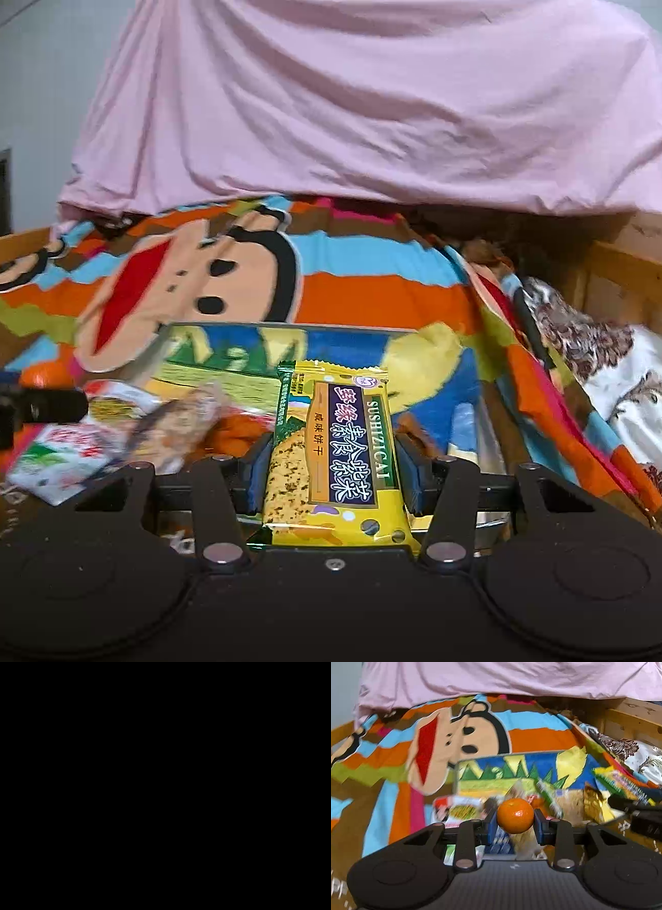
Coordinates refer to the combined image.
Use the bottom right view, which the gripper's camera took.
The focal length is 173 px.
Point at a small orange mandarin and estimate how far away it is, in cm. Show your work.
Pixel: (515, 815)
Endpoints: (515, 798), (515, 834)
Size in the image = 834 − 798 = 36 px
Real size ≈ 3.0 cm
Distance from the camera = focal length × real size / size in the image = 173 × 3.0 / 36 = 14.4 cm
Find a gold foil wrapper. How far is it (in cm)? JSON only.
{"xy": [594, 803], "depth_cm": 32.2}
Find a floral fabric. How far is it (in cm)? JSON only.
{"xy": [657, 762], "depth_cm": 36.5}
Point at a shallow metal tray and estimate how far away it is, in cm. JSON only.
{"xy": [490, 762], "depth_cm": 42.9}
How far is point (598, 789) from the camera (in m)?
0.376
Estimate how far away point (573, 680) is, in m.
0.573
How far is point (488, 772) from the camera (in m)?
0.418
